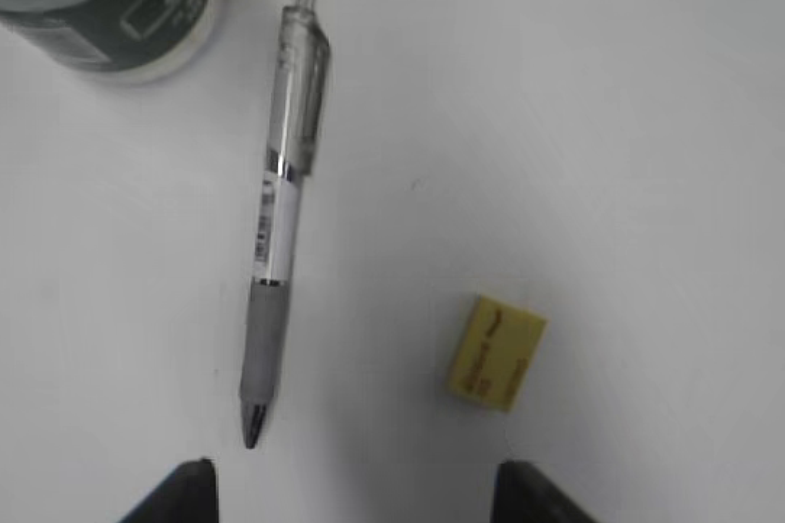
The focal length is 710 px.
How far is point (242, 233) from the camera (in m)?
0.225
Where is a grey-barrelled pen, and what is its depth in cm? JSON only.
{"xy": [303, 61], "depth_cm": 20.9}
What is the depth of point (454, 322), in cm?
22.9
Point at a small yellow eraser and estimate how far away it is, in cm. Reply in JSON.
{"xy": [503, 333], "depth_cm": 21.8}
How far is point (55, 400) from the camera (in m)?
0.232
